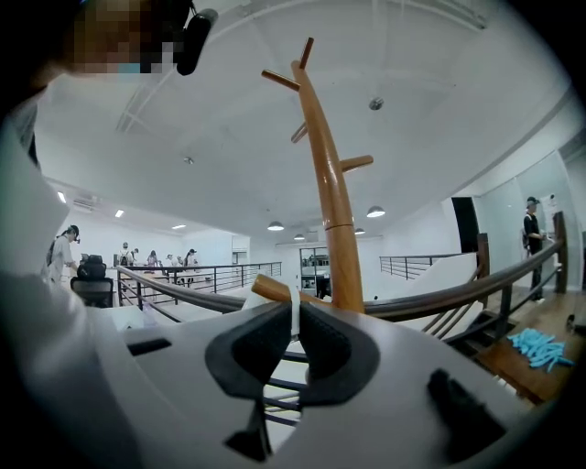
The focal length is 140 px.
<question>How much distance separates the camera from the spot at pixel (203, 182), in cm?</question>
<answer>310.9 centimeters</answer>
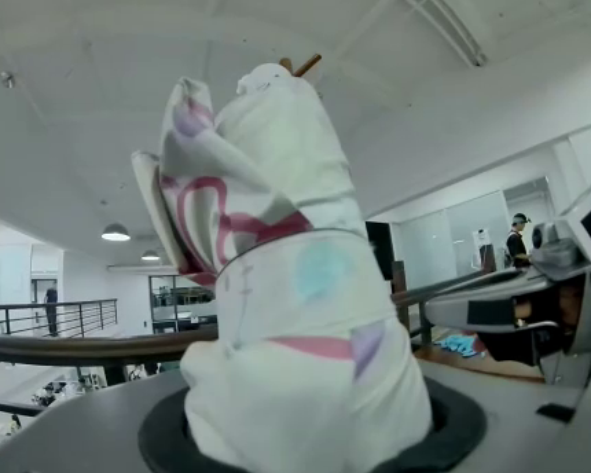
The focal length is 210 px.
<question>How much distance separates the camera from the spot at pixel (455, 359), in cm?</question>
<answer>64.7 centimeters</answer>
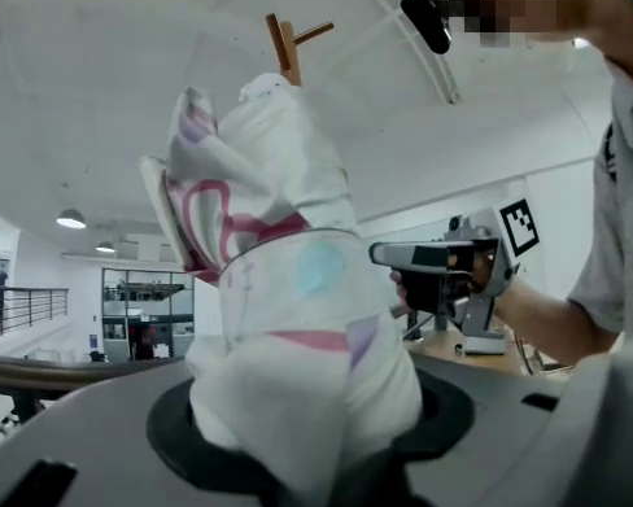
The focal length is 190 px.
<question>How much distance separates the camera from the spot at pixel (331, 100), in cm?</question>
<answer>238.1 centimeters</answer>
